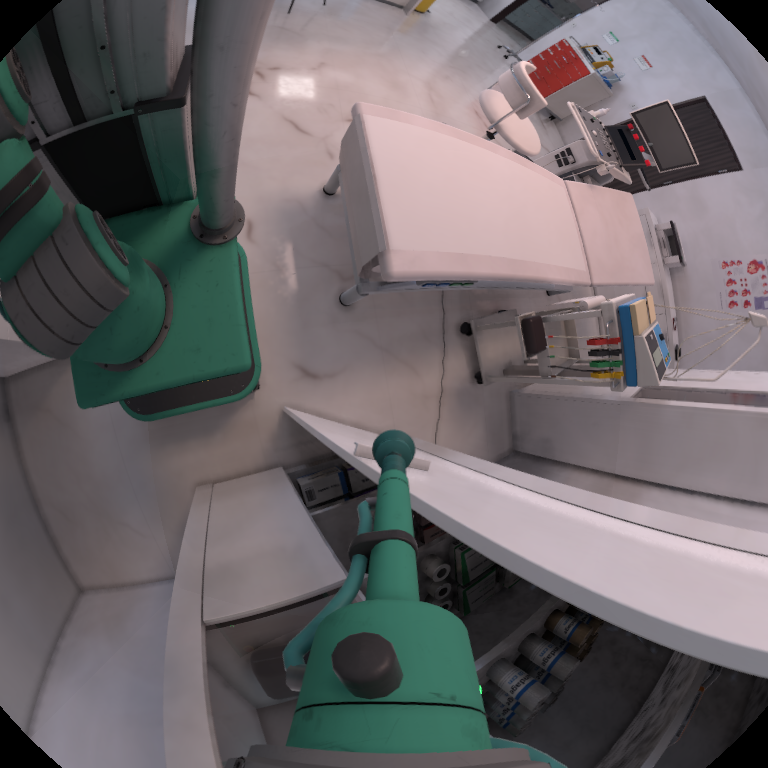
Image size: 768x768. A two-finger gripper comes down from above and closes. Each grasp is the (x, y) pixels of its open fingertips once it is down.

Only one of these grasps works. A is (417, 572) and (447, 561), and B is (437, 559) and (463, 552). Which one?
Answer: A

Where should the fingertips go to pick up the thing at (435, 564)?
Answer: [[422, 576], [443, 554]]

